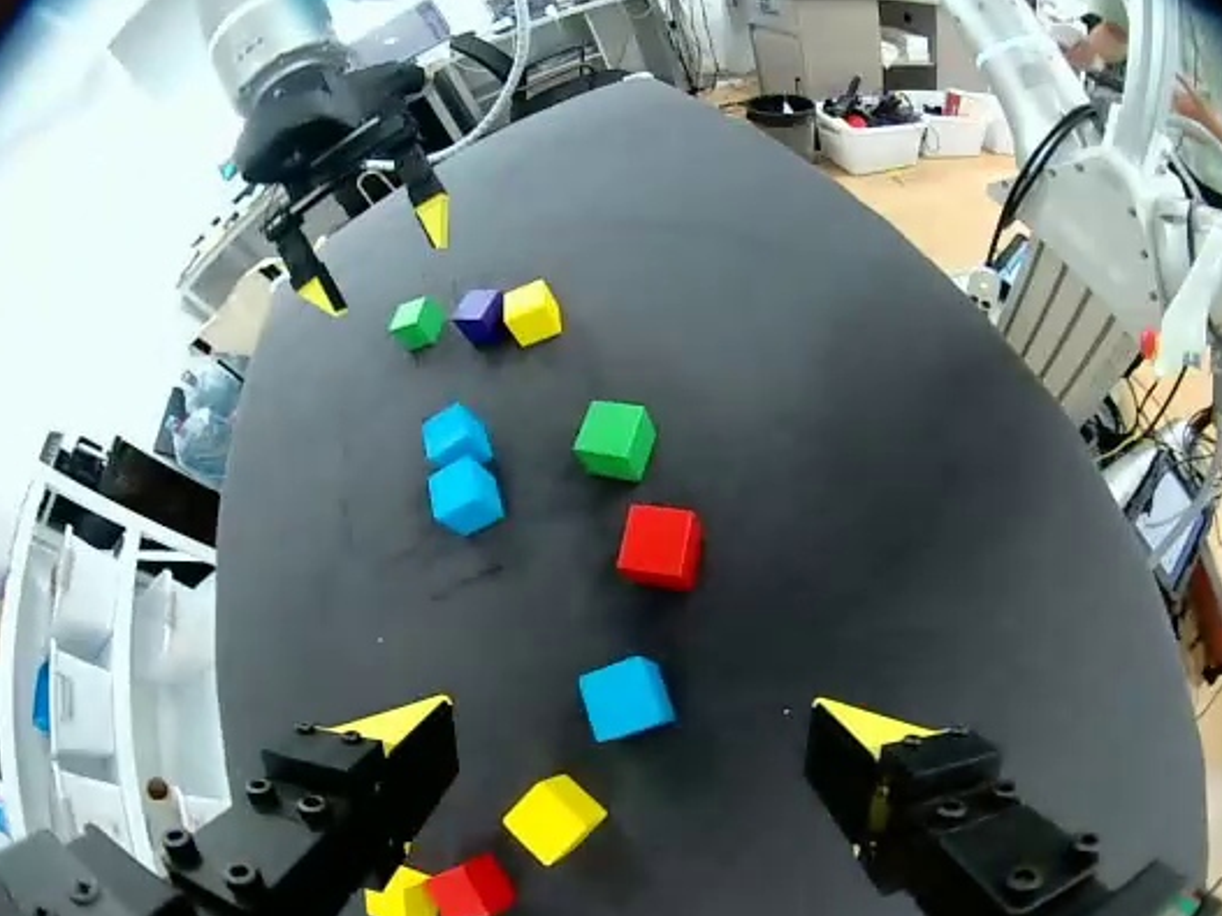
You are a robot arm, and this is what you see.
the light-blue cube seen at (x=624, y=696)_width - 3.3 cm
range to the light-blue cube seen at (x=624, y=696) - 19.5 cm
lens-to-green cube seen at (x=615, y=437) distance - 24.1 cm
